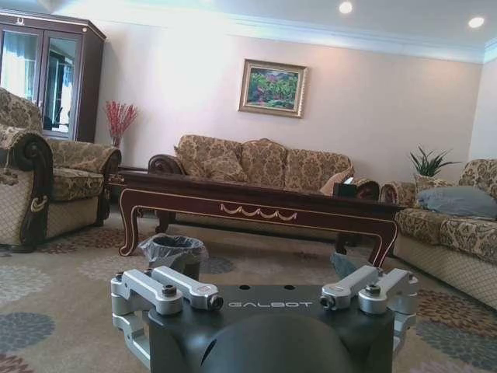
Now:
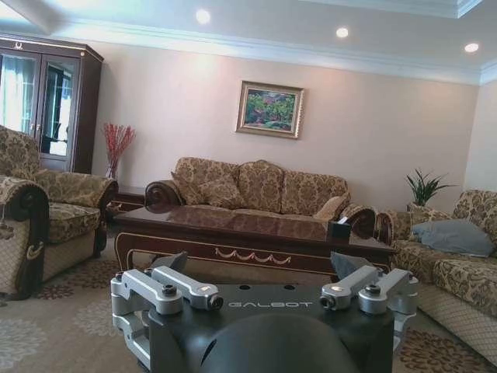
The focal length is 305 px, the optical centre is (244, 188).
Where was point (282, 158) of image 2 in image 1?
[285, 137]
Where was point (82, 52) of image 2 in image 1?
[84, 28]
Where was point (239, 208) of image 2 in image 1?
[242, 182]
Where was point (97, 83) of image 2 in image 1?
[99, 61]
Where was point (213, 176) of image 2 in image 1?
[216, 153]
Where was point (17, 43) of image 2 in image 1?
[19, 19]
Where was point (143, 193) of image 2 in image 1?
[146, 167]
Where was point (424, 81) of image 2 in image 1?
[427, 60]
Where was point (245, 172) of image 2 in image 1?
[247, 150]
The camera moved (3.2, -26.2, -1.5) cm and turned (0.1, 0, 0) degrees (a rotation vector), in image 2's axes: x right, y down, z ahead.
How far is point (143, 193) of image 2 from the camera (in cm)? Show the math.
Match in image 1: (146, 167)
Lens distortion: small
Without the rotation = (146, 167) rotated by (-0.1, 0, 0) degrees = (146, 168)
Shift in y = 168 - 193 = -25 px
Pixels from centre = 168 - 188 = -20 px
Depth = (focal length * move down - pixels from centre * move ahead) / shift = (305 * (-26.2) - (-20) * (-1.5)) / (-25) = (-7991 - 30) / (-25) = -8021 / (-25) = 320.8 cm
